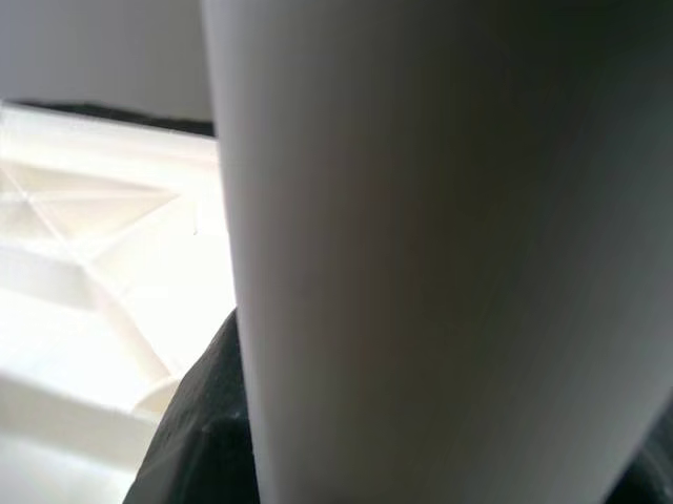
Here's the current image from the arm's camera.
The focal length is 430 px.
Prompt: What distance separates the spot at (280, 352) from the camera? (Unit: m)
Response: 0.063 m

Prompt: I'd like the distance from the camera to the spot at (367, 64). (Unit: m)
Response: 0.045 m

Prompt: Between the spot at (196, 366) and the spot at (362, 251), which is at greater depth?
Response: the spot at (196, 366)

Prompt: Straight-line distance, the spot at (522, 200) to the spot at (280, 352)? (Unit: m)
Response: 0.039 m

